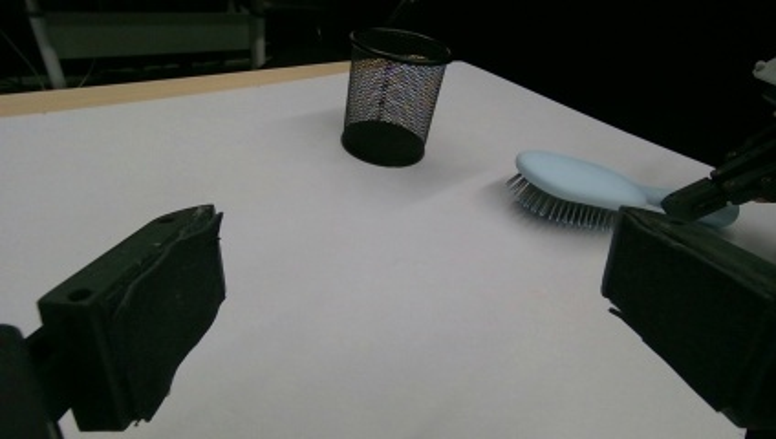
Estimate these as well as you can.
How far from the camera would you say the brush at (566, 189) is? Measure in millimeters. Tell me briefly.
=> The depth of the brush at (566, 189) is 306 millimeters.
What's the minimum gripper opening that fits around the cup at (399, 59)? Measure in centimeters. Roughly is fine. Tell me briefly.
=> The span of the cup at (399, 59) from edge to edge is 8 centimeters.
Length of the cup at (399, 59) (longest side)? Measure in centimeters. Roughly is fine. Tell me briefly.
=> The actual length of the cup at (399, 59) is close to 13 centimeters.
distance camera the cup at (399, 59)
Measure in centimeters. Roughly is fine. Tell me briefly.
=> The camera sees the cup at (399, 59) at a depth of 30 centimeters.
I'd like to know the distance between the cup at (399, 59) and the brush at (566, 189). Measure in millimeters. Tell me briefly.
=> The cup at (399, 59) and the brush at (566, 189) sit about 162 millimeters from each other.
